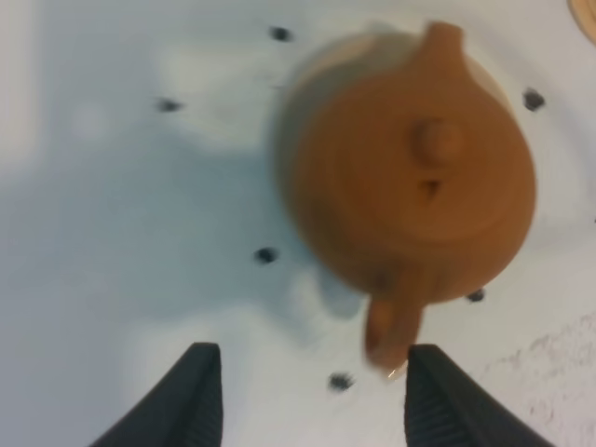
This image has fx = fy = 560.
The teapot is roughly 7.9 centimeters across.
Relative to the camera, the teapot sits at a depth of 17.2 centimeters.
